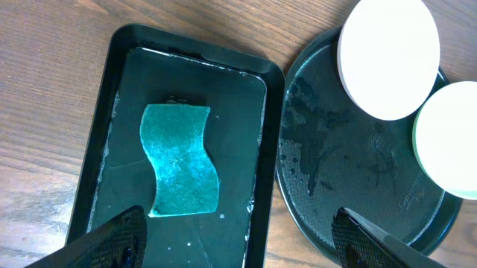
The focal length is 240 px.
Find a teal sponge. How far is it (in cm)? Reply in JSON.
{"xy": [179, 161], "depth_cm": 24.9}
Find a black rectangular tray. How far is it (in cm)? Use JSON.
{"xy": [253, 149], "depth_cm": 30.1}
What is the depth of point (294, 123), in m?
0.32
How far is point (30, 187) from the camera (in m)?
0.23
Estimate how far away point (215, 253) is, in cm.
27.6
